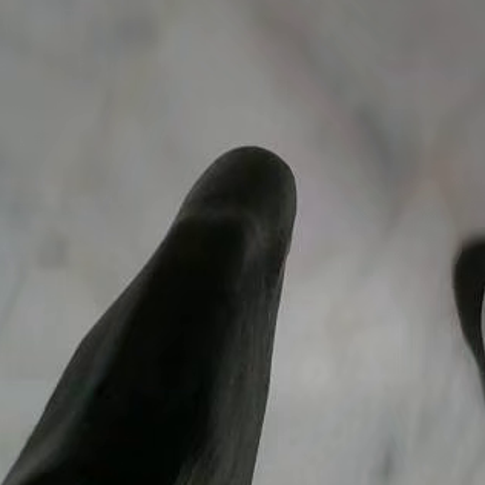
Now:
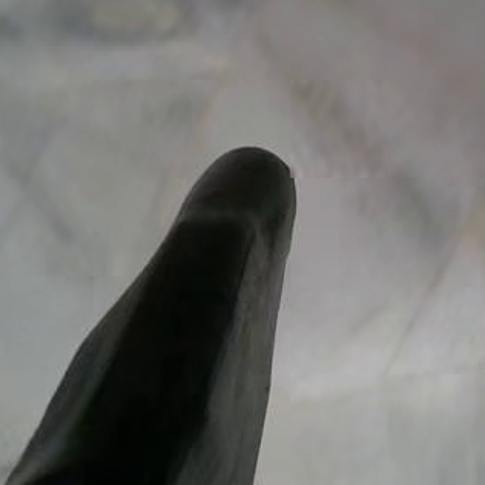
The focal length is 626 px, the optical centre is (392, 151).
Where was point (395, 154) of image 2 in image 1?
[358, 91]
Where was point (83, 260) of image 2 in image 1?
[9, 186]
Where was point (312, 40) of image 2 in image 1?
out of view
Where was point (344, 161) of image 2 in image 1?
[304, 96]
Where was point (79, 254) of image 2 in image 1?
[4, 179]
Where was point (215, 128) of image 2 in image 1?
[168, 51]
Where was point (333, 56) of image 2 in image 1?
out of view
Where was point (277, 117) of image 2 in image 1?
[235, 44]
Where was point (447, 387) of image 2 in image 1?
[394, 333]
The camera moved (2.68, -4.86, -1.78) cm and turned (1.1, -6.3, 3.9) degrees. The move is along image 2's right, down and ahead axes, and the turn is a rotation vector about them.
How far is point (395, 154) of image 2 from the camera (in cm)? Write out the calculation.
Match in image 1: (358, 91)
Lens distortion: small
With the camera's turn undone = (358, 91) rotated by (-1.1, 6.3, -3.9) degrees = (423, 103)
Parallax in y = 103 - 154 = -51 px
Pixels from centre = 103 - 151 = -48 px
Depth = (focal length * move down - pixels from centre * move ahead) / parallax = (626 * (-4.86) - (-48) * (-1.78)) / (-51) = (-3042.36 - 85.44) / (-51) = -3127.8 / (-51) = 61.3 cm
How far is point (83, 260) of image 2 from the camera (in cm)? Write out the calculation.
Match in image 1: (9, 186)
Lens distortion: small
With the camera's turn undone = (9, 186) rotated by (-1.1, 6.3, -3.9) degrees = (101, 218)
Parallax in y = 218 - 260 = -42 px
Pixels from centre = 218 - 151 = 67 px
Depth = (focal length * move down - pixels from centre * move ahead) / parallax = (626 * (-4.86) - 67 * (-1.78)) / (-42) = (-3042.36 - (-119.26)) / (-42) = -2923.1 / (-42) = 69.6 cm
